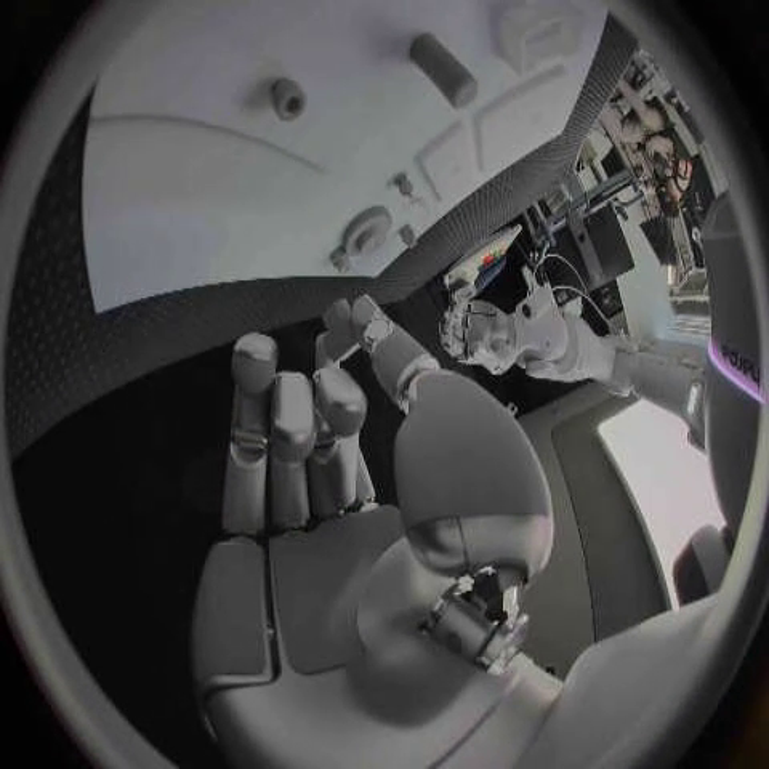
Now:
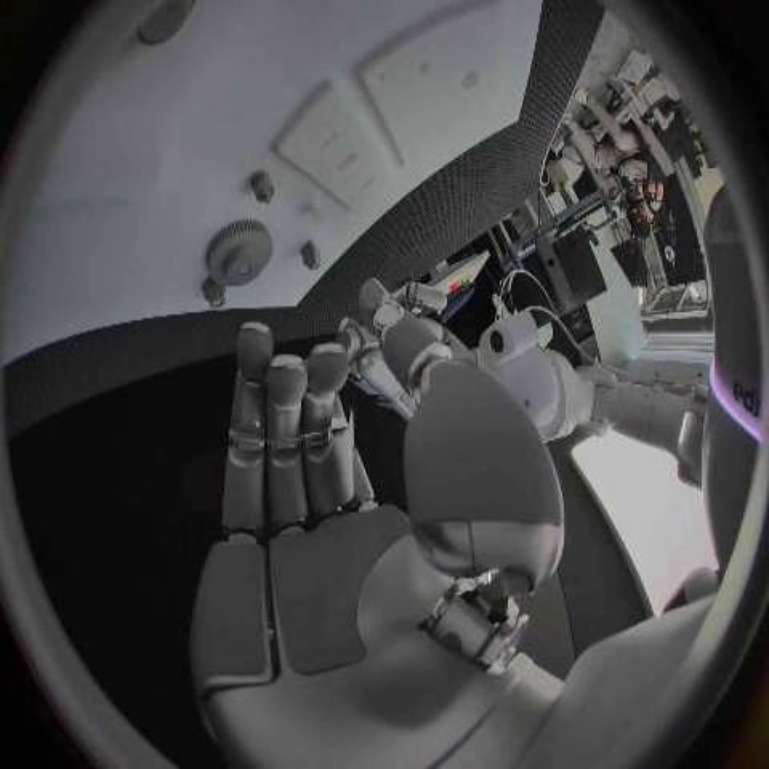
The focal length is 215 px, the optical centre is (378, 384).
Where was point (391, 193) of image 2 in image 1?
[468, 190]
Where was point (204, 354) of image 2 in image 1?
[297, 319]
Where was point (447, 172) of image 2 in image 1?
[505, 173]
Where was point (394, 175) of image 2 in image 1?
[474, 177]
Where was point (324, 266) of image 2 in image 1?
[412, 244]
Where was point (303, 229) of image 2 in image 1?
[410, 215]
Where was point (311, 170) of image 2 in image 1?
[432, 176]
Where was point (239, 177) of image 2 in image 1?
[390, 175]
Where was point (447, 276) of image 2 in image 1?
[481, 250]
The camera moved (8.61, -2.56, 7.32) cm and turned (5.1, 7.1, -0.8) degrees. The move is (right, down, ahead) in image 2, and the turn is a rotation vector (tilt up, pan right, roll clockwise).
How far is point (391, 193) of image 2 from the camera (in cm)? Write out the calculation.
In image 1: (468, 190)
Lens distortion: too large to triangulate
Depth by eye ≈ 21.2 cm
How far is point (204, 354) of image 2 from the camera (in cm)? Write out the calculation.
In image 1: (297, 319)
Lens distortion: too large to triangulate
Depth by eye ≈ 26.7 cm
